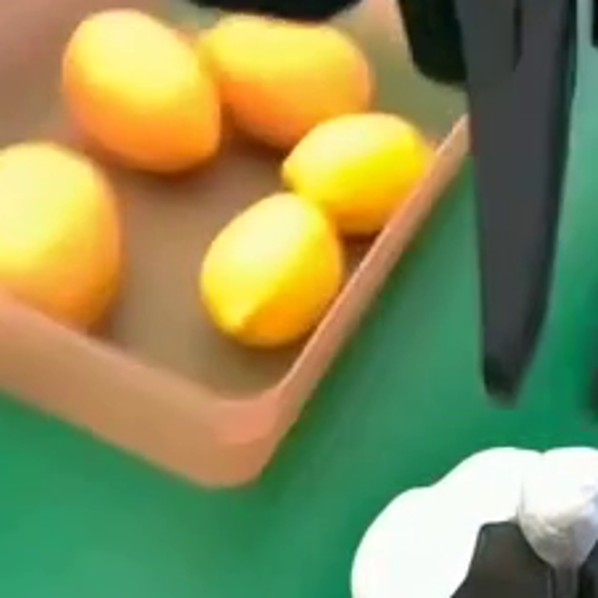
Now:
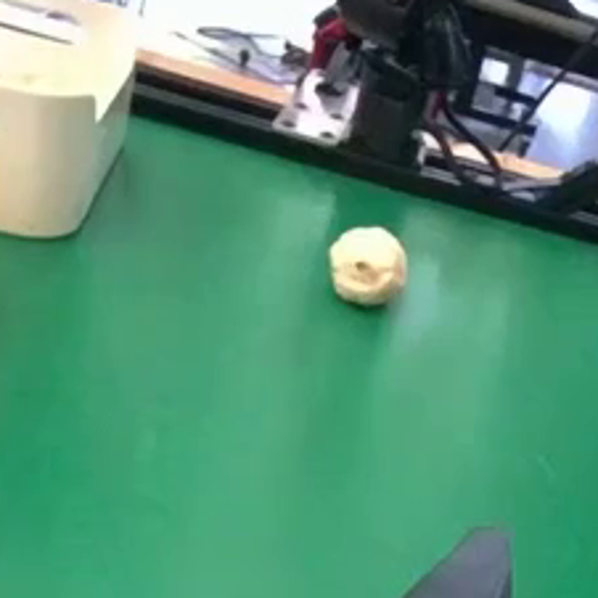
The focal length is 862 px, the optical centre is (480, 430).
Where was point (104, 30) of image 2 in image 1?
out of view
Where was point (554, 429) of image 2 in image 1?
out of view
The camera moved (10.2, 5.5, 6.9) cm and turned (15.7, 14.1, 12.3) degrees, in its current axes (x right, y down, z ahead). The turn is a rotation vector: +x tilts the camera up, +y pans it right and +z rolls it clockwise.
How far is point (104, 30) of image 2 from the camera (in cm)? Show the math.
In image 1: out of view, so can't triangulate
Estimated depth: about 56.9 cm
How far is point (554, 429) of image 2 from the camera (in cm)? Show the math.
In image 1: out of view, so can't triangulate
Estimated depth: about 45.1 cm
